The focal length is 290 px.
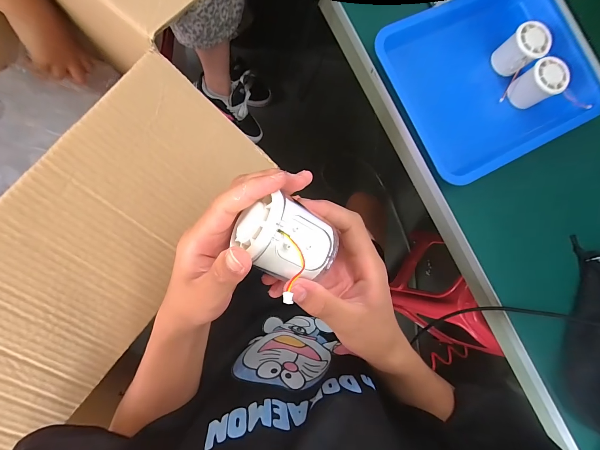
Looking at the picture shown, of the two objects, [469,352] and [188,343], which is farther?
[469,352]

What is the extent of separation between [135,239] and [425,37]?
2.060 ft

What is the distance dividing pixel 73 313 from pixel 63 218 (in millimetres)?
97

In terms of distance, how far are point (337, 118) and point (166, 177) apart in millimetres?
947

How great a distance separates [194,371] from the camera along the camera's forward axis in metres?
0.299

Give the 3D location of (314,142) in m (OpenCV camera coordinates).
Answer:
(0.062, -0.346, 1.209)

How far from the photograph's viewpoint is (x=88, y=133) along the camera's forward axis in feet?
0.909

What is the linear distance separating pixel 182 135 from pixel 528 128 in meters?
0.530

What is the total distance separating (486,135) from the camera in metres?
0.499

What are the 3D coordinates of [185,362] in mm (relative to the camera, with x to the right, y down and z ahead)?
(-110, 132, 276)

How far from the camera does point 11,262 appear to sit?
0.269 m

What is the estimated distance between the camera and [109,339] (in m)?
0.307

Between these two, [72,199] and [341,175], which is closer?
[72,199]

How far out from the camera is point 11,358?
0.913 ft

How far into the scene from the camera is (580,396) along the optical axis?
44.7 cm

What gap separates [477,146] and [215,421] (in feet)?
1.765

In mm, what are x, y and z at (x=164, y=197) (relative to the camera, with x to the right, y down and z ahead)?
(-147, -29, 313)

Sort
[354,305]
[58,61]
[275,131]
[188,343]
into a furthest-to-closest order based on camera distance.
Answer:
[275,131]
[58,61]
[188,343]
[354,305]

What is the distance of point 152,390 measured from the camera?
28.6cm

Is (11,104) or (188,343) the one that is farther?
(11,104)

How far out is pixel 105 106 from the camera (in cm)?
28.0

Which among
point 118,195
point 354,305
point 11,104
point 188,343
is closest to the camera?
point 354,305

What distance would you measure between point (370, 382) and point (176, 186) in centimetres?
28.0
